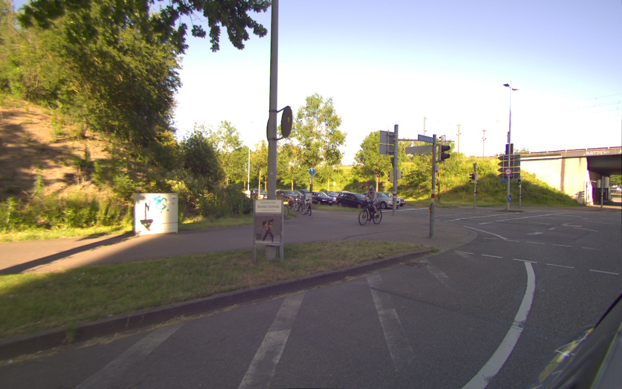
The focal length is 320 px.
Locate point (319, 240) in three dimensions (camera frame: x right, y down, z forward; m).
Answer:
(0.35, 1.33, 9.01)

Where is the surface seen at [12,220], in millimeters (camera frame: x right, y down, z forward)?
(-8041, 775, 8779)

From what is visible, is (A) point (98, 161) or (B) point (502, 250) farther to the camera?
(A) point (98, 161)

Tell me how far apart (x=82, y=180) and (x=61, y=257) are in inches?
286

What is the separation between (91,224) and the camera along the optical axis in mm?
10270

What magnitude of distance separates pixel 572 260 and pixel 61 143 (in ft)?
59.3

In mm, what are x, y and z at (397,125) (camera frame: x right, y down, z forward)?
(6274, -4388, 22359)

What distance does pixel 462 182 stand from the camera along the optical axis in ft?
156

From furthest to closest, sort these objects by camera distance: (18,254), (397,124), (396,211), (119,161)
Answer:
(396,211) > (397,124) > (119,161) > (18,254)

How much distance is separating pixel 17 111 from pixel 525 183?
49962 mm

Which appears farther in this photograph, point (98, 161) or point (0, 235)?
point (98, 161)

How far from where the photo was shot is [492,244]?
9.69 metres

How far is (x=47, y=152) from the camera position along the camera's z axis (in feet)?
41.6

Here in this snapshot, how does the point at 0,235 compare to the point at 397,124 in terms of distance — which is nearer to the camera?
the point at 0,235

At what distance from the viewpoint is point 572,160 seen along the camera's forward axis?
140 feet

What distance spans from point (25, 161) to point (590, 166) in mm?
55242

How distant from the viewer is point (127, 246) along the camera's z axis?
7.17 m

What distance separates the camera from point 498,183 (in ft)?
143

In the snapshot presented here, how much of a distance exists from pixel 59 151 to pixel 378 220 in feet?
46.1

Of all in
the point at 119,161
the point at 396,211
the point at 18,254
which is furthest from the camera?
the point at 396,211

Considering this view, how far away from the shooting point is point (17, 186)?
1060 cm

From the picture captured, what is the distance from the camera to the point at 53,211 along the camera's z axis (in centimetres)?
928

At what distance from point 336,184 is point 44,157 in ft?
199
